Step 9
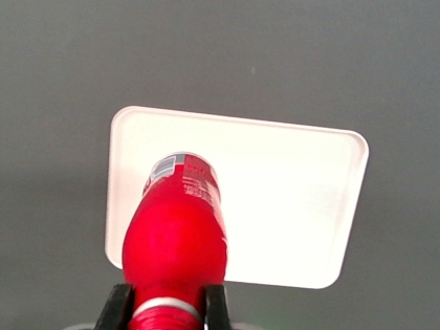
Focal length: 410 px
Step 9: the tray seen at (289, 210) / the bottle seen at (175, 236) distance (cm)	49.0
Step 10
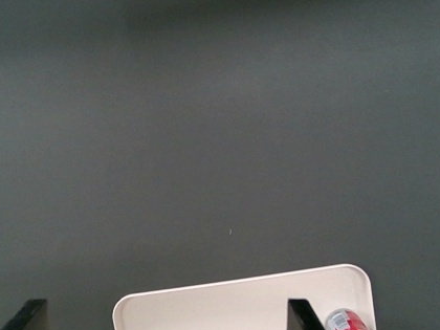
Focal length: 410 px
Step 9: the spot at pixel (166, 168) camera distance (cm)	23.7
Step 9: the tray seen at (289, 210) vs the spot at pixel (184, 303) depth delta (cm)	49.9
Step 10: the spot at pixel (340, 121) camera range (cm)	56.8
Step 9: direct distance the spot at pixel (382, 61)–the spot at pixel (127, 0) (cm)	36.0
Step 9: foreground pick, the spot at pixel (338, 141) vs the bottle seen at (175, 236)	bottle seen at (175, 236)
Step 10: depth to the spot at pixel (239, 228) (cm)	57.7
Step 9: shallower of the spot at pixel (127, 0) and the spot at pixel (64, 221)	spot at pixel (127, 0)
